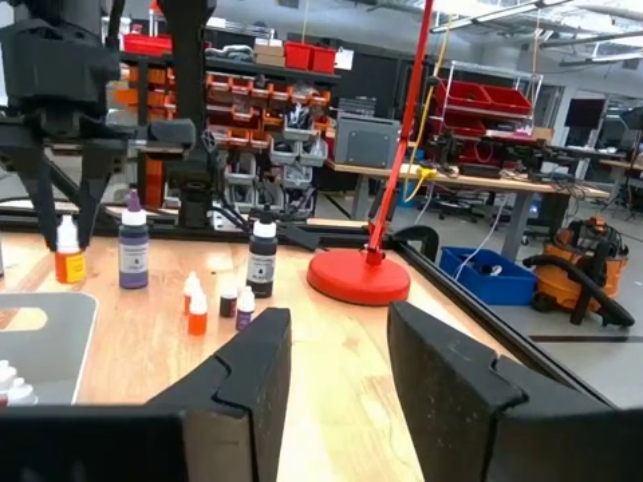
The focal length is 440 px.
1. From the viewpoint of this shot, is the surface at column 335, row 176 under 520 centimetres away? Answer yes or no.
Yes
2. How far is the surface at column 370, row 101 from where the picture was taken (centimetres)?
About 497.7 centimetres.
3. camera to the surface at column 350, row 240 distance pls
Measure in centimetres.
That's 78.3 centimetres.
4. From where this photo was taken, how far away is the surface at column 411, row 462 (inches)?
It's about 12.5 inches away.
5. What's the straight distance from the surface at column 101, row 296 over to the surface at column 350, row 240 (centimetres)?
The distance is about 43.2 centimetres.
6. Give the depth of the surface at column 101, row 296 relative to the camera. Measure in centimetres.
Roughly 48.4 centimetres from the viewpoint.
